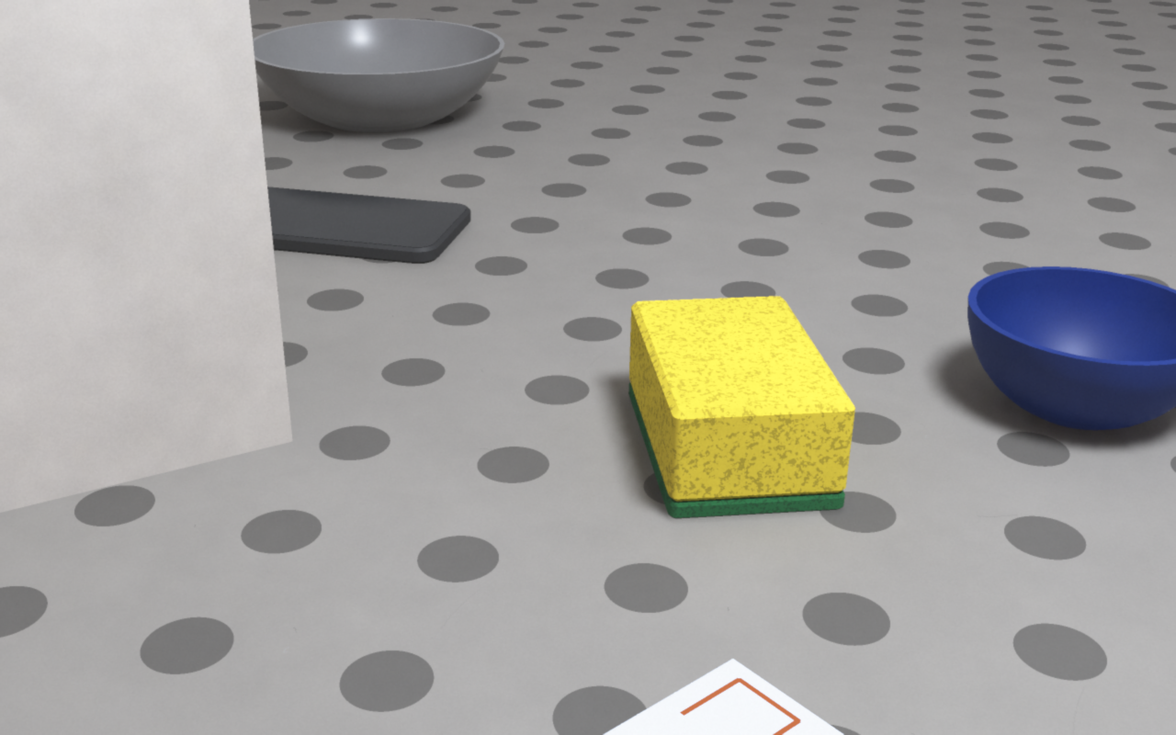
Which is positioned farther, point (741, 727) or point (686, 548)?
point (686, 548)

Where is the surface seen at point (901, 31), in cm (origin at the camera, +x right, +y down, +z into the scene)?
(26.9, -28.8, 111.3)

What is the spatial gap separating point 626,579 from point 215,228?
0.564 ft

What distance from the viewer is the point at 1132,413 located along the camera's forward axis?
1.484ft

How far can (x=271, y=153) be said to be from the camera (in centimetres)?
77.0

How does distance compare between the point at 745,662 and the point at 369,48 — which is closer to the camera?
the point at 745,662

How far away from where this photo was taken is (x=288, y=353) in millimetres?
526

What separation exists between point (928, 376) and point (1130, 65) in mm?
619

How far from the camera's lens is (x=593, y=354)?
0.529 m

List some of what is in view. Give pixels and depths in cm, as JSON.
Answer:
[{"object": "sponge", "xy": [737, 408], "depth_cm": 40.5}]

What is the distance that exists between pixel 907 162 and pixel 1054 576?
426 mm

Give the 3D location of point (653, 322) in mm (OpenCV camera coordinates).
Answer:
(23, -16, 462)

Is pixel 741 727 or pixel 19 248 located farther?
pixel 19 248

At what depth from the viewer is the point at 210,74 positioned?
1.300ft

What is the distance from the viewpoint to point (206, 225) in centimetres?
41.4

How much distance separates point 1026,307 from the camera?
0.516m

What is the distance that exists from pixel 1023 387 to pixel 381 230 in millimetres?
316

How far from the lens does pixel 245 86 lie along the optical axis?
403 mm
